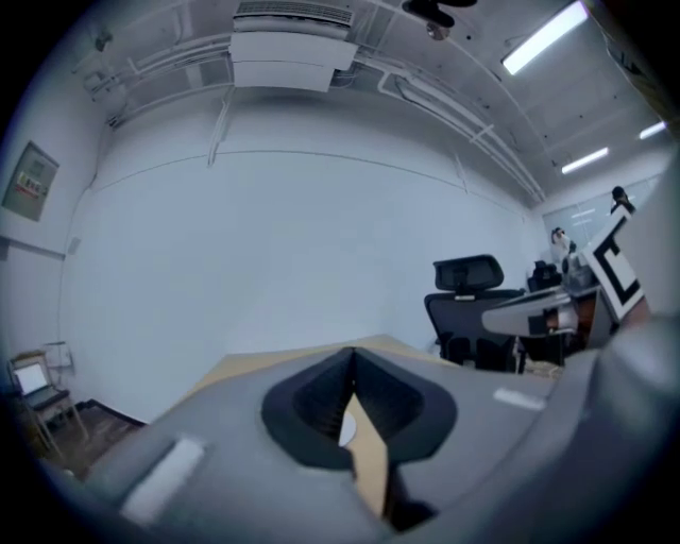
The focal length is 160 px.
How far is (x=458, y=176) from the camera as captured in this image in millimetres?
1799

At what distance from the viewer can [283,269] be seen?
91.9 cm

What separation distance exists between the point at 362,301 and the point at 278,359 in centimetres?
60.9

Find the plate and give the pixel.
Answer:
(345, 429)

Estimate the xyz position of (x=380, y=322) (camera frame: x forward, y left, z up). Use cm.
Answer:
(105.3, -24.9, -35.5)

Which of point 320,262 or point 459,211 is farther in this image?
point 459,211

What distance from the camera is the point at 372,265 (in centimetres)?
110.8

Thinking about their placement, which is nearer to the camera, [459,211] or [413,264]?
[413,264]

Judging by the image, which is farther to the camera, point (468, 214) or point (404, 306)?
point (468, 214)

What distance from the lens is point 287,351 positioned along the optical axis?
821mm

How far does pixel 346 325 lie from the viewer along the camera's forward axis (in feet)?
3.21

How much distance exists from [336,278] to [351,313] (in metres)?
0.24

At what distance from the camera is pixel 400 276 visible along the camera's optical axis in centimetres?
116.4

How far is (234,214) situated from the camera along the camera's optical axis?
879 mm

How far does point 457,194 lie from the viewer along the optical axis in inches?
65.74

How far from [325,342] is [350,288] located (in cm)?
37.1

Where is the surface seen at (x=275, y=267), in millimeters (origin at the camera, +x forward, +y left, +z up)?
(909, 408, 20)

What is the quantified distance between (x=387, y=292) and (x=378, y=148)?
143.5 centimetres
